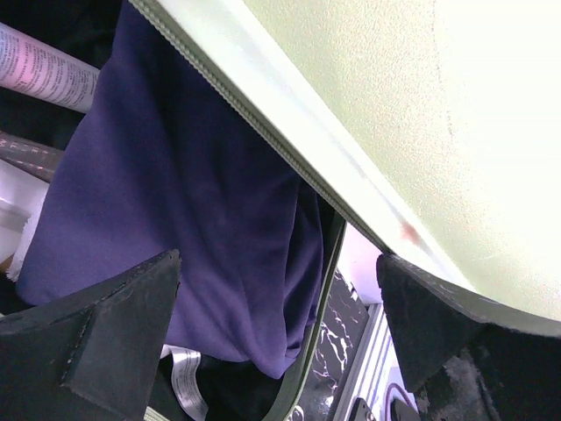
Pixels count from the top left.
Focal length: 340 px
Q1. Would you disagree or agree with calling it a mistake to say the white bottle at pixel (38, 70) is right of the gripper from the camera's view?
A1. Agree

Q2. If a perception system reported the white bottle at pixel (38, 70)'s side relative to the gripper in the camera view with left and right swapped by a bug, which side would it report, left or right?
A2. Right

Q3. If you were moving the navy cloth at pixel (164, 170) instead, would you move it right or left, as the camera sees it, to put it dead centre?
A3. Right

